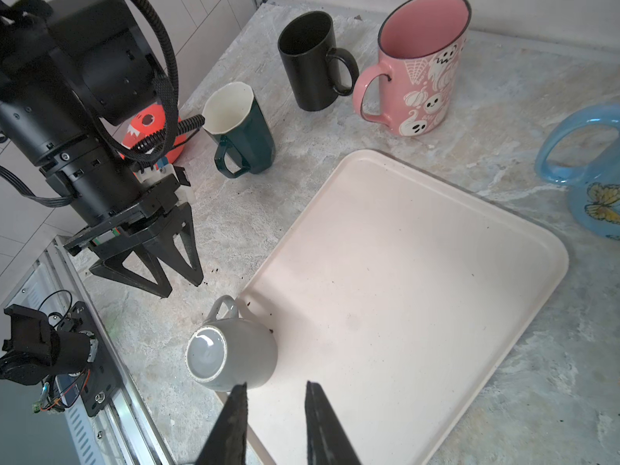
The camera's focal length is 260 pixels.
Across and up/down, how far is the handle near 558,173 from where the TCP is pointing? [mm]
Answer: 294 mm to the right / 30 mm up
How far must the end effector travel sideways and vertically to aim directly at the black mug near 310,55? [mm]
Answer: 44 mm to the right / 150 mm up
The dark green mug near 235,126, relative to the gripper: left side or right side?
Answer: left
How far must the end effector move forward until its tips are level with the black mug near 310,55? [mm]
Answer: 384 mm
In the image seen by the wrist camera, must the arm shift upward or downward to aim at the dark green mug near 235,126?
Answer: up
The handle near 558,173: how far in front of the fingers, along the direction the hand points? [mm]
Answer: 217 mm
What advance is still needed to bring the fingertips level with the dark green mug near 235,126? [mm]
Answer: 320 mm
